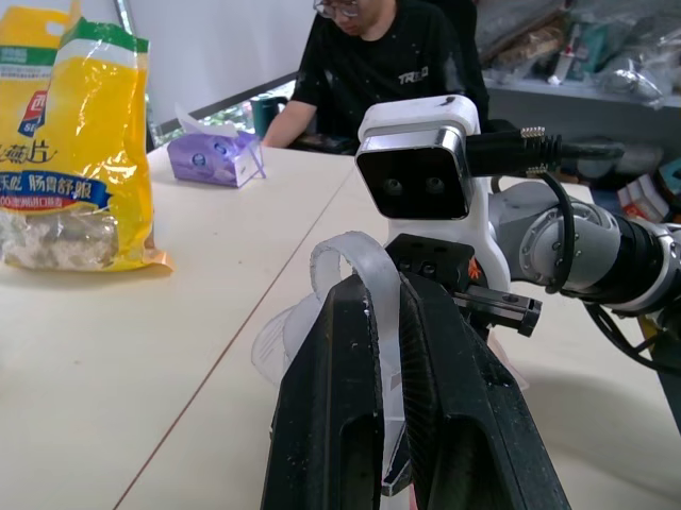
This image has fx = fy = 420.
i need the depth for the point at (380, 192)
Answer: Around 7.0 in
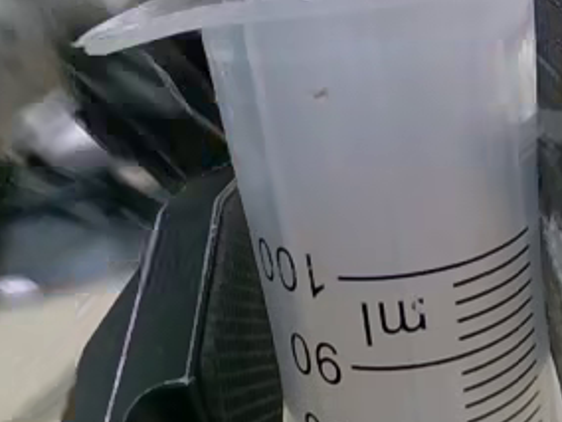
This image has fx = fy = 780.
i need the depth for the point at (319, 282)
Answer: Around 3.2 in
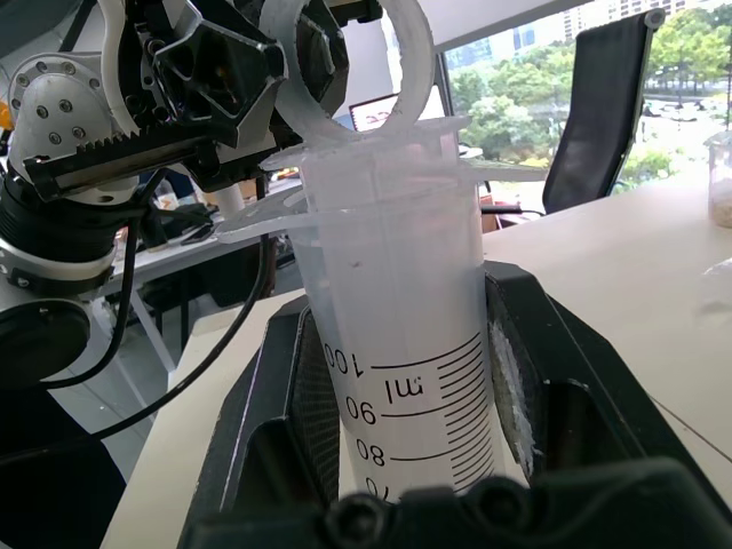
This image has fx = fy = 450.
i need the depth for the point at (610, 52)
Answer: Around 37.5 in
